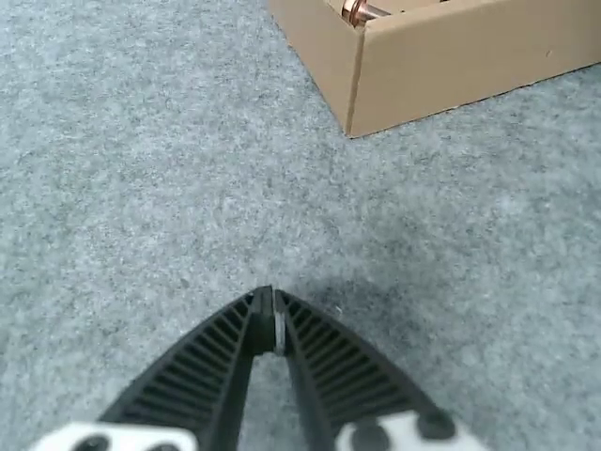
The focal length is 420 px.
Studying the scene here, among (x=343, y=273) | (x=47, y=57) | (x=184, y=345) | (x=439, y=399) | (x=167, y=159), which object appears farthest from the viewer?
(x=47, y=57)

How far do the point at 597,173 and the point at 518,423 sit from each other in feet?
0.455

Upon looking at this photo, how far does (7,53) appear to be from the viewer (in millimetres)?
259

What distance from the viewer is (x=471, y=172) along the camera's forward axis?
0.725 feet

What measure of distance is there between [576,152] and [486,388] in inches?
5.55

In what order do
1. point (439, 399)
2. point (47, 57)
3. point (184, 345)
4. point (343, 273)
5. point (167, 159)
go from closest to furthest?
point (184, 345) → point (439, 399) → point (343, 273) → point (167, 159) → point (47, 57)

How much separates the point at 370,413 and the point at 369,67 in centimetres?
15.4

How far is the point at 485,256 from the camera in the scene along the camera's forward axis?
19.8cm

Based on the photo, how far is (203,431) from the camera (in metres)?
0.078

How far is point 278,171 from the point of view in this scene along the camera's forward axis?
21.9 centimetres

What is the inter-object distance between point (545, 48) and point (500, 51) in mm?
32

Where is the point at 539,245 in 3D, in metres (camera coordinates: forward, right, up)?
(0.202, 0.114, -0.009)

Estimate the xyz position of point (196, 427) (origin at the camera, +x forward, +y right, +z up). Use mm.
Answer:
(79, -19, -37)

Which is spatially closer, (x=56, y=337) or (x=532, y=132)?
(x=56, y=337)

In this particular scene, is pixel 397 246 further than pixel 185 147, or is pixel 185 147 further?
pixel 185 147

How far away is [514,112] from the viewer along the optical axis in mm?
243

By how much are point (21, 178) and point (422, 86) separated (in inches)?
8.14

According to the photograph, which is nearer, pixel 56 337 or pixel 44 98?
pixel 56 337

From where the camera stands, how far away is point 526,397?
0.553 feet

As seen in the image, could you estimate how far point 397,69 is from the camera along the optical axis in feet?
0.648

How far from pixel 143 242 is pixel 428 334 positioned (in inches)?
5.29

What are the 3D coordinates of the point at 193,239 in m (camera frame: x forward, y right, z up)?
(0.199, -0.050, -0.006)

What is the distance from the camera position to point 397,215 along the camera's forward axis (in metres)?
0.208
